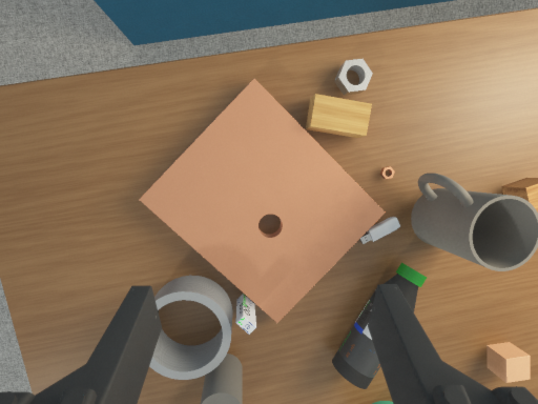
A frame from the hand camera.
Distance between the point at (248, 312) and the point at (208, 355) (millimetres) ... 66 mm
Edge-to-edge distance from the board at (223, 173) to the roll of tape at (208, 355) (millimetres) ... 17 mm
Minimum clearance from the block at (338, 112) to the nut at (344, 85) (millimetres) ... 10 mm
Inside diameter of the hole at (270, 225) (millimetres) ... 26 mm
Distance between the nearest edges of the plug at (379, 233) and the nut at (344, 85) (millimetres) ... 146 mm
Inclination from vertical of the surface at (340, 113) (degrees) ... 90 degrees
